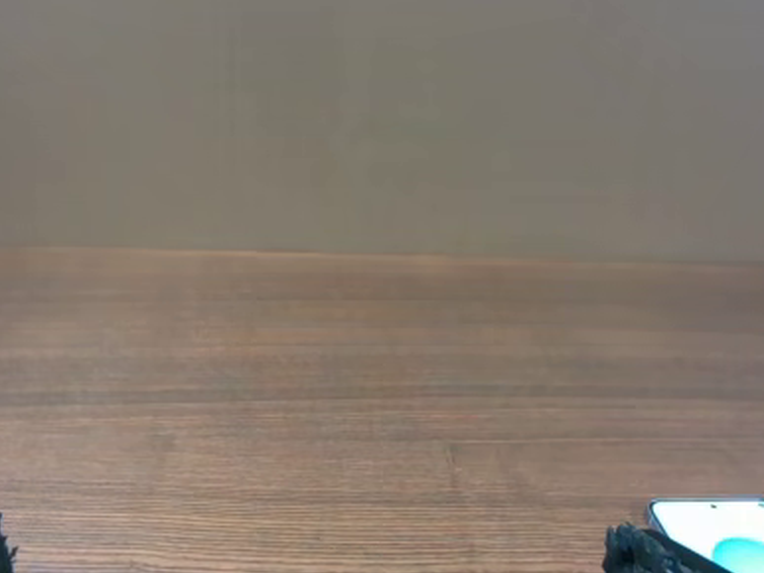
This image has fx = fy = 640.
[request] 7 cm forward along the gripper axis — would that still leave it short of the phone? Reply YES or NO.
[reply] YES
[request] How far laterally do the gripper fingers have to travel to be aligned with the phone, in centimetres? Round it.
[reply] right: 21
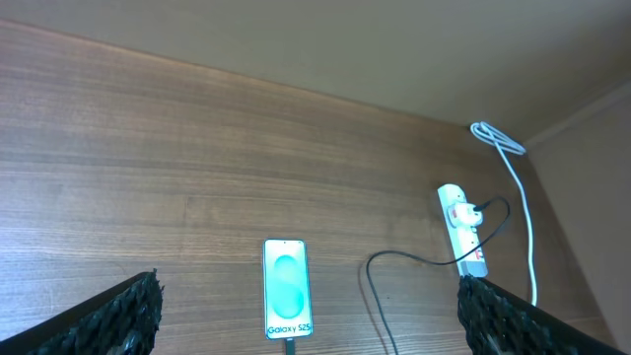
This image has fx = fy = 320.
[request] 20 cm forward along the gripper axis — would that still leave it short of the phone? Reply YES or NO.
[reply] YES
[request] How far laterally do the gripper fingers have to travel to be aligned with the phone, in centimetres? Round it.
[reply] left: 5
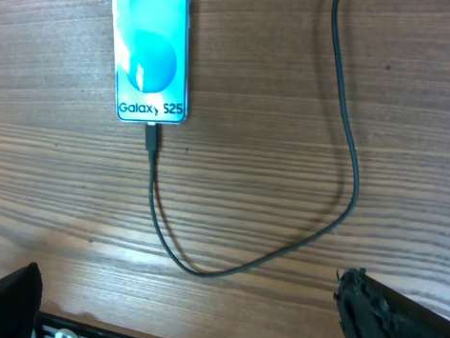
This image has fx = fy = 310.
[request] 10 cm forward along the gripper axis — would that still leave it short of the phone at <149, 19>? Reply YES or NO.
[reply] YES
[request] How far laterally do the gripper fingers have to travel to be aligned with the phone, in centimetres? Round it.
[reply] left: 4
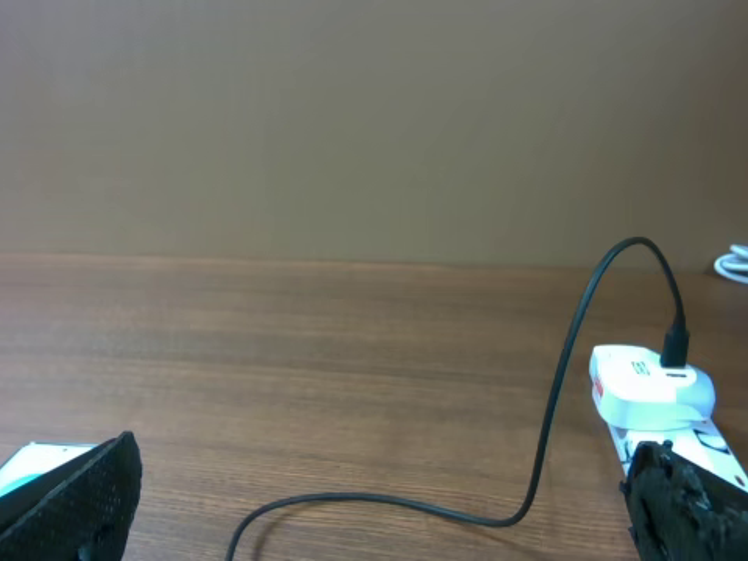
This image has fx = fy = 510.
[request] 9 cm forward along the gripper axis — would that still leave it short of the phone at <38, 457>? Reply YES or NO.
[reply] YES
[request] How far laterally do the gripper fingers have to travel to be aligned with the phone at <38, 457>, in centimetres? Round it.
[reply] left: 24
